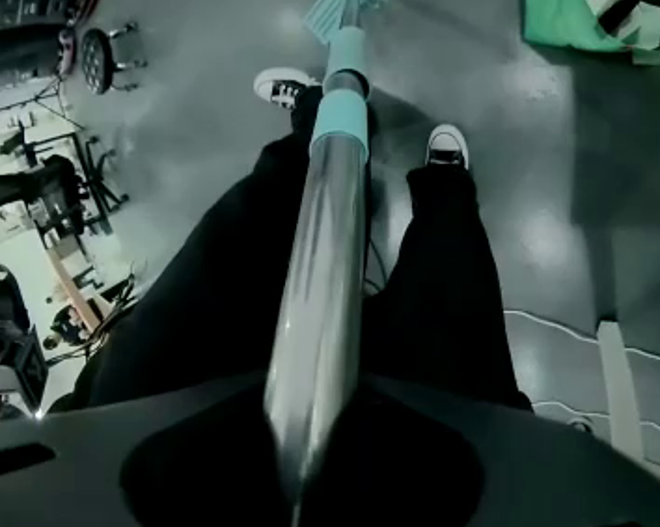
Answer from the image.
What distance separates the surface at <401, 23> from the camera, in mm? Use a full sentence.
Looking through the camera, the surface at <401, 23> is about 536 millimeters away.

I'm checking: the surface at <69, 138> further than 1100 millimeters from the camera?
Yes.

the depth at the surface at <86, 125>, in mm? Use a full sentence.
The surface at <86, 125> lies at roughly 1767 millimeters from the camera.

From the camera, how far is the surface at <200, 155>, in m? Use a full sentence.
The distance from the camera to the surface at <200, 155> is 1.165 meters.

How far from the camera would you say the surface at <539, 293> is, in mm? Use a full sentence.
In this image, the depth of the surface at <539, 293> is roughly 711 millimeters.

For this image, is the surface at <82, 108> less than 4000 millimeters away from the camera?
Yes.

